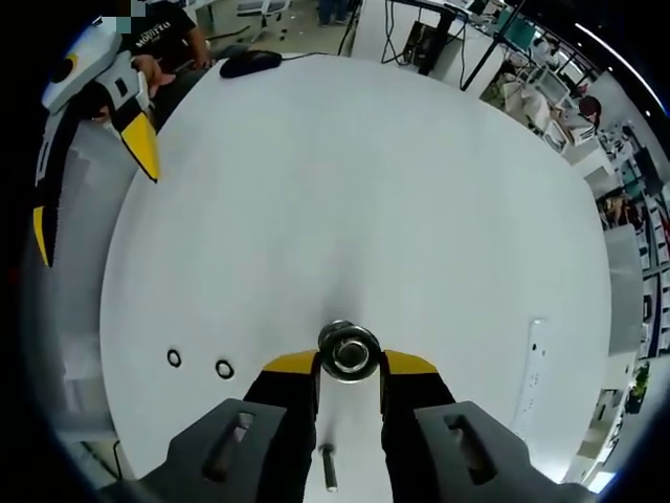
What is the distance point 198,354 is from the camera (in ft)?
0.52

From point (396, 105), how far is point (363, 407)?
0.37 metres

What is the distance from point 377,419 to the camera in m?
0.16

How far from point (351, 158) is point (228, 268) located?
0.17m

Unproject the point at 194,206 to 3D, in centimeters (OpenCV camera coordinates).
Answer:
(-15.5, -5.1, 19.0)

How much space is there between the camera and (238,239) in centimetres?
18.8

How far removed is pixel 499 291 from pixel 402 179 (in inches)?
6.74

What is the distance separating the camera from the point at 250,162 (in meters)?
0.21

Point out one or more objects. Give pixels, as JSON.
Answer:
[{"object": "shiny metal ring", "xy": [351, 351]}]

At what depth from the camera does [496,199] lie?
0.24 m

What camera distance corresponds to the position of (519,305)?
0.21 meters

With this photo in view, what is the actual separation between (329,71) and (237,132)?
19.0 cm

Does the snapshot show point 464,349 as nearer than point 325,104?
Yes

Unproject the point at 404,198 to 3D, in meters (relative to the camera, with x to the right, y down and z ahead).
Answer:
(0.064, -0.059, 0.219)

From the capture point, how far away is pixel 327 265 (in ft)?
0.63

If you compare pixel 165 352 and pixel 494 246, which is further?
pixel 494 246

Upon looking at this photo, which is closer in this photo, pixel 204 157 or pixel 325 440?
pixel 325 440

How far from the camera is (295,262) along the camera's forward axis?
19.0 cm
